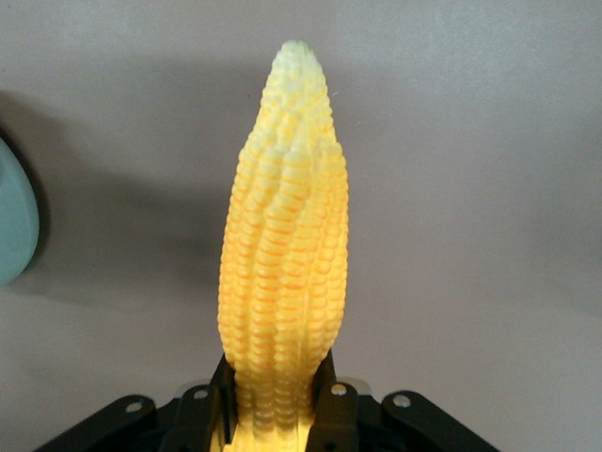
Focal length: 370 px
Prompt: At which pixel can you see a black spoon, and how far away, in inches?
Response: No black spoon visible.

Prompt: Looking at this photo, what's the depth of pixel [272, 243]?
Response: ~4.4 inches.

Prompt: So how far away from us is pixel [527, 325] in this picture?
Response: ~15.3 inches.

